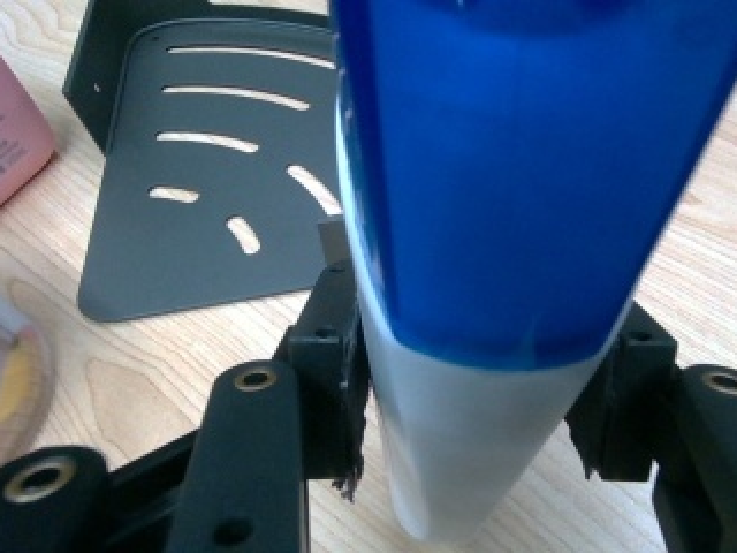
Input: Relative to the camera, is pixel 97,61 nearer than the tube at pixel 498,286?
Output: no
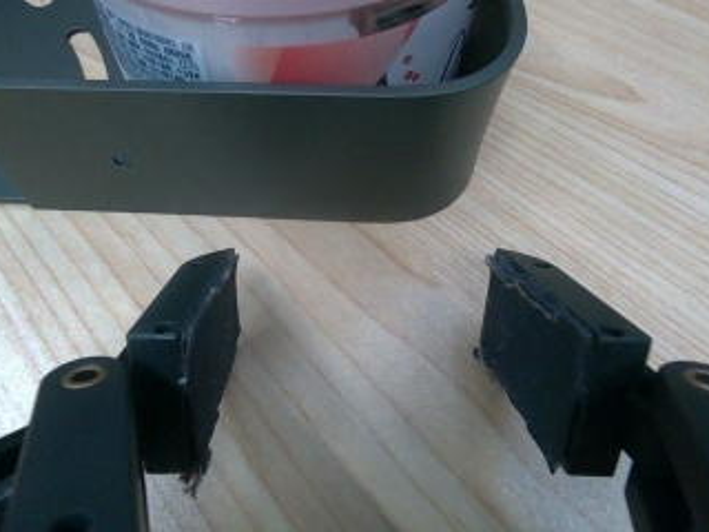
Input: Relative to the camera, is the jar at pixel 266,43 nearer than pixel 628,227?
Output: yes
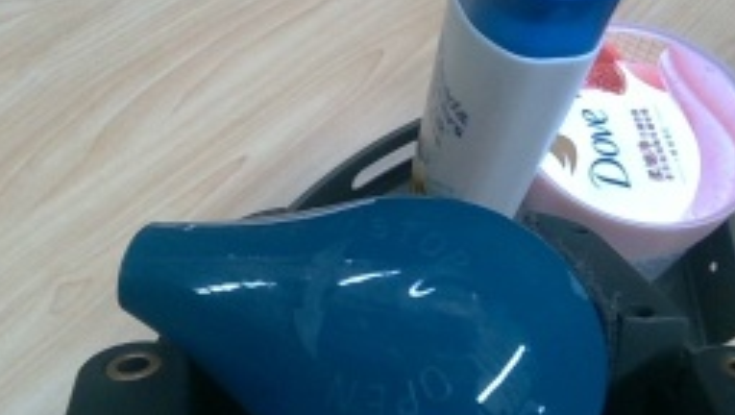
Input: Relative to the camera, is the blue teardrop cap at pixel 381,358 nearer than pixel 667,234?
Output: yes
